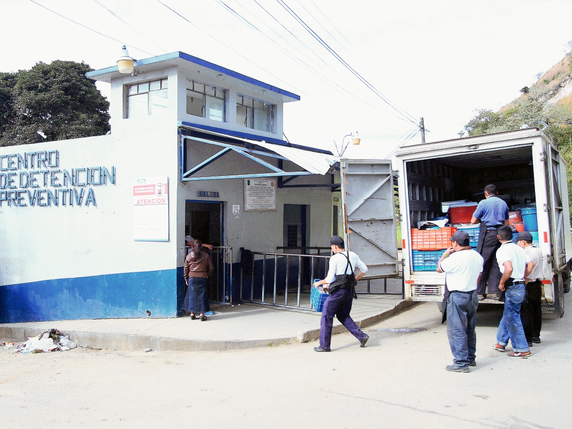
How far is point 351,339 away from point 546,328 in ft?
10.2

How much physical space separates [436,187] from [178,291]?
18.7 ft

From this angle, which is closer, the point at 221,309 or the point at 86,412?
the point at 86,412

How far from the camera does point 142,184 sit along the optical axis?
29.5 feet

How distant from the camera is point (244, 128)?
1069 centimetres

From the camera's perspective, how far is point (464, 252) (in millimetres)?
5502

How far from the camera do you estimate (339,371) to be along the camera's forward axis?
5.61 m

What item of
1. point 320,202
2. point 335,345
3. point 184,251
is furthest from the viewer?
point 320,202

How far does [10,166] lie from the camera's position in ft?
35.4

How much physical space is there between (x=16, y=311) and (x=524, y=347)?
998cm

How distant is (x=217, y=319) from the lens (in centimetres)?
850

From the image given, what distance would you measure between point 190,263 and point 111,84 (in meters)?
4.17

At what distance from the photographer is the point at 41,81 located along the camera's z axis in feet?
75.1

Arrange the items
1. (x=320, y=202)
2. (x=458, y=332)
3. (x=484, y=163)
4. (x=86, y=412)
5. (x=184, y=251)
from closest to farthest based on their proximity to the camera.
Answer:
(x=86, y=412)
(x=458, y=332)
(x=184, y=251)
(x=484, y=163)
(x=320, y=202)

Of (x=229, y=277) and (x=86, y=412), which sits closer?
(x=86, y=412)

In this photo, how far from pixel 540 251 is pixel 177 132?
6079 mm

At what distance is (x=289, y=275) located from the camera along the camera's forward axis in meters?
11.8

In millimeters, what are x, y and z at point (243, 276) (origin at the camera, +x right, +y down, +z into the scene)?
(-887, 1293, 10059)

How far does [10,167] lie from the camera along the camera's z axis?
10783 millimetres

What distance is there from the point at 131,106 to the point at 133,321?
4.18 m

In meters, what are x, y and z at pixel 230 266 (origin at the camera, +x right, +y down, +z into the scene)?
(-1.05, 0.98, 9.11)

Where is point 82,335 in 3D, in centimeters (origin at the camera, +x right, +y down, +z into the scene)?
(-351, 208, 823)

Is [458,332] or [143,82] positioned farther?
[143,82]
